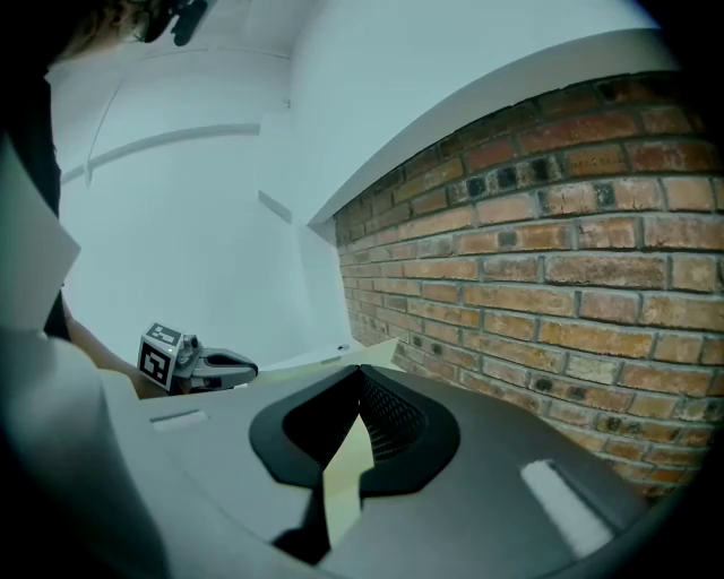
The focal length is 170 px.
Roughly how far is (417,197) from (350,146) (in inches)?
8.96

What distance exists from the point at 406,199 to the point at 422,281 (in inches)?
9.59

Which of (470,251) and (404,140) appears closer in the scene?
(404,140)

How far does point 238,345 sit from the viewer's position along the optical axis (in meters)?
0.794

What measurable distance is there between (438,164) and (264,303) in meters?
0.972

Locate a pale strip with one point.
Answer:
[338, 487]

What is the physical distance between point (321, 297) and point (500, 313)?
801mm

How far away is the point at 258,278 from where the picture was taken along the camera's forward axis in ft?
2.736

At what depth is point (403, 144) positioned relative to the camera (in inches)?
11.47

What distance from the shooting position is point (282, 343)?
0.905 m

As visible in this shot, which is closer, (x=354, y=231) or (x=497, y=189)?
(x=497, y=189)

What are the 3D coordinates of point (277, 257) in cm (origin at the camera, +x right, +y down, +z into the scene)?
(-47.2, -15.2, 88.1)

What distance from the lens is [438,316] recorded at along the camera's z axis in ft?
1.476

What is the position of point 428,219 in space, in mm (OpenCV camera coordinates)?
(172, -172, 419)

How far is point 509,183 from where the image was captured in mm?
235

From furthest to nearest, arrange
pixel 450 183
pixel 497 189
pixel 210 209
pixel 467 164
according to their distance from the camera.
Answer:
pixel 210 209 → pixel 450 183 → pixel 467 164 → pixel 497 189

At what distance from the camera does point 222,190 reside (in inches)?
27.91

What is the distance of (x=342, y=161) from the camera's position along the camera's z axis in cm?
42.0
